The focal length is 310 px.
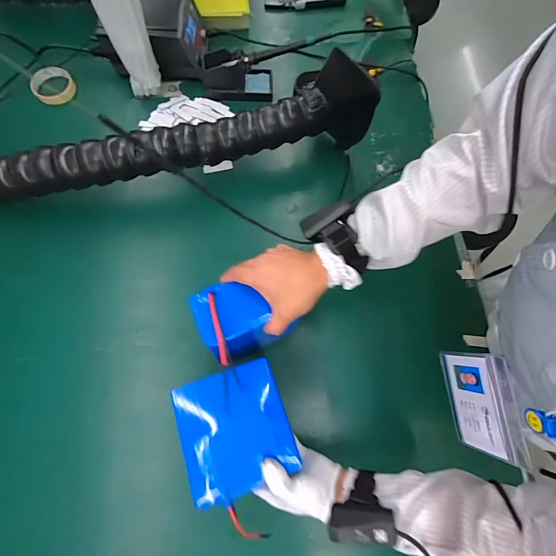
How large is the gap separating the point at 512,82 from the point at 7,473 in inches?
33.59

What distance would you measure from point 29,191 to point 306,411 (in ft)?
1.982

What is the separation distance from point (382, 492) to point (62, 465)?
0.505 m

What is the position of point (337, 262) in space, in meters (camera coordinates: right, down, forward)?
(0.068, -0.017, 0.354)

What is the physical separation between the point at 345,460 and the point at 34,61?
101.2 centimetres

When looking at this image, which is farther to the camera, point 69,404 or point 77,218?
point 77,218

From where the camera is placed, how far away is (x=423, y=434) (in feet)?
1.707

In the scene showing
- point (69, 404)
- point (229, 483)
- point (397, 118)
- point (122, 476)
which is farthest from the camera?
point (397, 118)

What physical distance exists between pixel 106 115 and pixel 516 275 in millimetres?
798

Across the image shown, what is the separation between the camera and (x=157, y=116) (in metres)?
0.666

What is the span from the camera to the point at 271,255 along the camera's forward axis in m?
0.389

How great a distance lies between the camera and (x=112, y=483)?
1.611 feet

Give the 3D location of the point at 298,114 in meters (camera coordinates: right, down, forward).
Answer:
(0.036, -0.283, 0.536)

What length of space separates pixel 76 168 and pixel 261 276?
37.3cm

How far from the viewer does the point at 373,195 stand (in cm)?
36.9

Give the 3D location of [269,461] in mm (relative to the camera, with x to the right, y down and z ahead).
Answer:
(-10, 223, 374)

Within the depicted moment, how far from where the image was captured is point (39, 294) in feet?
1.987

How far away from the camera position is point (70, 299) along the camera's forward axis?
59.6 cm

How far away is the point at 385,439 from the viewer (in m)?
0.516

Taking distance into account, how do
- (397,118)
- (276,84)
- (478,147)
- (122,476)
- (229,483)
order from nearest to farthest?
1. (478,147)
2. (229,483)
3. (122,476)
4. (397,118)
5. (276,84)

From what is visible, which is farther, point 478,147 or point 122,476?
point 122,476

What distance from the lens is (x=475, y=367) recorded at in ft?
1.010

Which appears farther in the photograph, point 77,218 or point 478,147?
point 77,218
